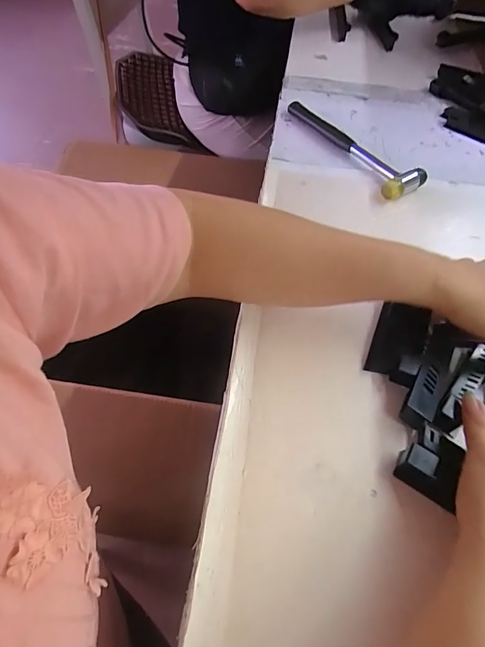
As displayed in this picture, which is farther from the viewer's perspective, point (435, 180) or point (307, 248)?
point (435, 180)

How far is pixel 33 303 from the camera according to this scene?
19.4 cm

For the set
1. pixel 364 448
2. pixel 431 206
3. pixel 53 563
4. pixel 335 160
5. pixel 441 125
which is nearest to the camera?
pixel 53 563

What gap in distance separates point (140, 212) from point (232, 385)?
0.157 meters

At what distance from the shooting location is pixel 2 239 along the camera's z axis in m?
0.179

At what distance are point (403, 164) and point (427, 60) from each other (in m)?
0.336

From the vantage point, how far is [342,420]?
0.314 m

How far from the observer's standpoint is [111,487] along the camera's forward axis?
566 millimetres

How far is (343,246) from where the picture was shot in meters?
0.311

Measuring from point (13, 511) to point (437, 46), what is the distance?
0.943 m

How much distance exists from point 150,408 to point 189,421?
0.210ft

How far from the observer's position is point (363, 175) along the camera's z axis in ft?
1.651

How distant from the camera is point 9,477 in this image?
0.183 metres

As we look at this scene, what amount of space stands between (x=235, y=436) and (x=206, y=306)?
43.1 centimetres

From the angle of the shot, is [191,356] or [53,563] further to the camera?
[191,356]

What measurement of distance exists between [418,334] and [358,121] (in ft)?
1.298

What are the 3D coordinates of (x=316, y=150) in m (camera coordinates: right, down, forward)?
(0.103, -0.242, 0.537)

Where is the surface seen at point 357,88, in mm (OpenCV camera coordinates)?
(193, -395, 646)

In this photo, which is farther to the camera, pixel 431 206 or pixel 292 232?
pixel 431 206

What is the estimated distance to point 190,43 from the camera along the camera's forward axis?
32.86 inches

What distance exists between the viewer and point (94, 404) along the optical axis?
594mm

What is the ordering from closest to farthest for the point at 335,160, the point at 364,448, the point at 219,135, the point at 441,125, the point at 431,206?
the point at 364,448
the point at 431,206
the point at 335,160
the point at 441,125
the point at 219,135

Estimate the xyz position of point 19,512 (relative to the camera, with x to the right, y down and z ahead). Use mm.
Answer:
(-110, 93, 189)
